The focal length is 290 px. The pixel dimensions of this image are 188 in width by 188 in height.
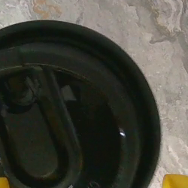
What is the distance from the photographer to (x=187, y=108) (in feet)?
0.729

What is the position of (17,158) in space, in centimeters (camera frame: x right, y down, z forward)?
(-2.7, 2.3, 10.4)

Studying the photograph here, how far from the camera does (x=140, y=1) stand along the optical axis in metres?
0.210

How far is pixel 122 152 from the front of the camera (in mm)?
102

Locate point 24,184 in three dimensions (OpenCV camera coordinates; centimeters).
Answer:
(-2.5, 3.2, 10.6)

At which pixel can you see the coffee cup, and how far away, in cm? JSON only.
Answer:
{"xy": [48, 128], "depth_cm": 10.1}

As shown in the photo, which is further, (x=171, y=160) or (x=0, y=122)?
(x=171, y=160)

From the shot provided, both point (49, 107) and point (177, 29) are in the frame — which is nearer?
point (49, 107)

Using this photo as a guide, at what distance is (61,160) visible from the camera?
4.05 inches

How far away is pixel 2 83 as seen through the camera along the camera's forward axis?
3.86 inches

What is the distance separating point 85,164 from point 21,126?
0.084 feet

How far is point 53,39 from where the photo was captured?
0.101 m

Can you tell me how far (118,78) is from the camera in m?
0.100

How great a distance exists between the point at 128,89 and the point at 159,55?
4.84 inches

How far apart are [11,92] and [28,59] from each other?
0.044 ft

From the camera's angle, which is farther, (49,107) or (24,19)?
(24,19)

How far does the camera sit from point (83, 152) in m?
0.102

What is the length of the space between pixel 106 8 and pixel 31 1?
0.056m
